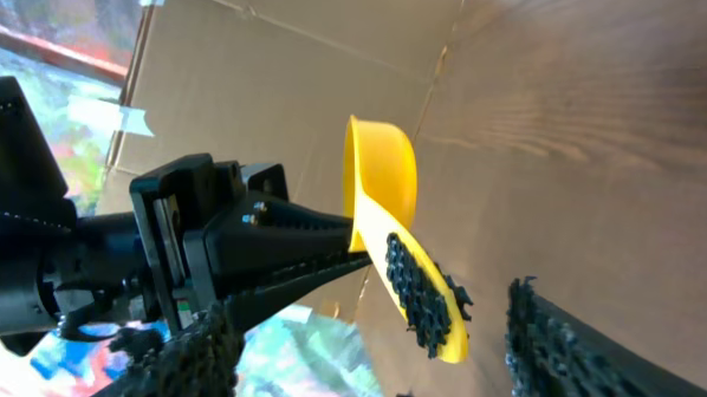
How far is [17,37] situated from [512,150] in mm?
899

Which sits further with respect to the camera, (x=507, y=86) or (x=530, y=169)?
(x=507, y=86)

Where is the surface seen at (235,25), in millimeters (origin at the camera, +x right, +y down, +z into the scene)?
(-235, -347, 761)

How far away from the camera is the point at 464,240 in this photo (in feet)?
1.818

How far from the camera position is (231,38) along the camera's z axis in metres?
0.764

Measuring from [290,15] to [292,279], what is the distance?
0.732m

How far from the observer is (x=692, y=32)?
309 mm

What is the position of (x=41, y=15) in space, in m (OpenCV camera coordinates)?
(-0.585, -0.343, 0.713)

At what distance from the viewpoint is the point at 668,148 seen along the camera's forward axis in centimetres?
30.0

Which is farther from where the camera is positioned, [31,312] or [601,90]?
[601,90]

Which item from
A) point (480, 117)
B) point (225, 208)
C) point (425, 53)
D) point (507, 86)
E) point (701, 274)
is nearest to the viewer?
point (225, 208)

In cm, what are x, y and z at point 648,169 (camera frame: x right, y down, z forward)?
(24.4, -2.4, 31.2)

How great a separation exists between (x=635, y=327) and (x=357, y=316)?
67.4cm

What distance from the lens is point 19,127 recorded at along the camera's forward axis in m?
0.165

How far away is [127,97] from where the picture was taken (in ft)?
2.480

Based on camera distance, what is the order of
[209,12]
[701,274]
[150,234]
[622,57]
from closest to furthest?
[150,234]
[701,274]
[622,57]
[209,12]

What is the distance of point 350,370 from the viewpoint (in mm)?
977

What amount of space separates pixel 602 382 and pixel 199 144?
2.710 ft

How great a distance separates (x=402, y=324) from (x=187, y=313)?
0.540 m

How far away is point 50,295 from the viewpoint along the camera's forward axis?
17.8cm

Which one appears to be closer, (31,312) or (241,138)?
(31,312)

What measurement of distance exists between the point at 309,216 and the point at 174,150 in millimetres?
689

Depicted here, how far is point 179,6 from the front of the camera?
29.11 inches
